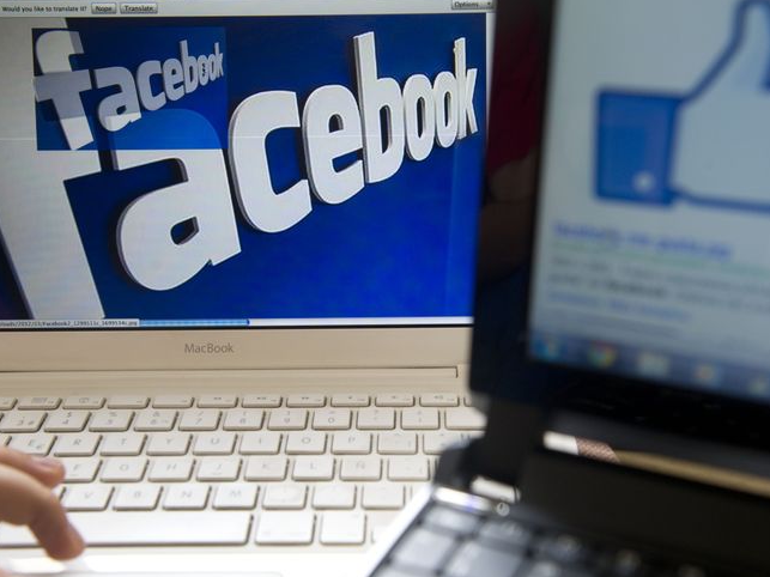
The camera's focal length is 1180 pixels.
what depth is the keyboard key at (161, 528) at
In cm, please. Leave out the unit. Answer: 43.2
